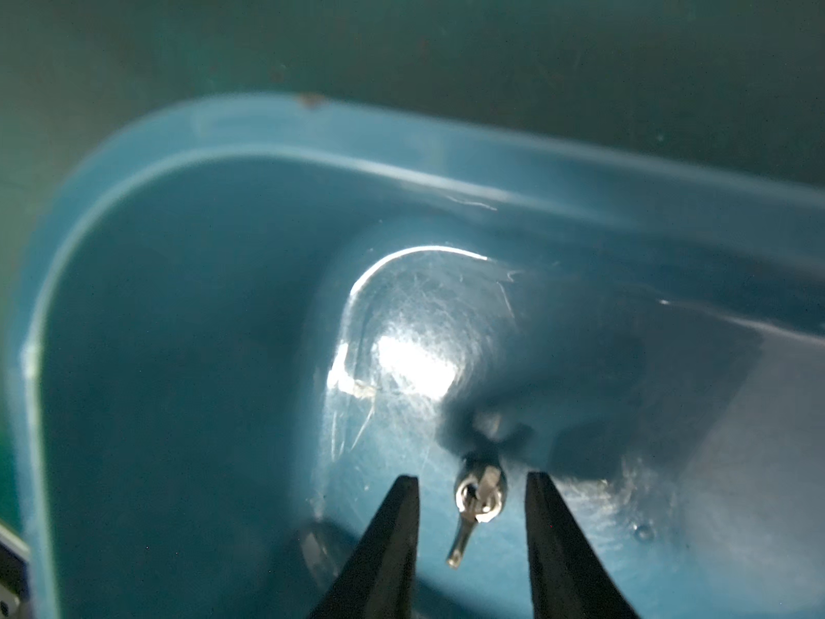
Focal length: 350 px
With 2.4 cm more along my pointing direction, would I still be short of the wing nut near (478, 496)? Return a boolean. False
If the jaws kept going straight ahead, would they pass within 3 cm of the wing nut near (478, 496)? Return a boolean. True
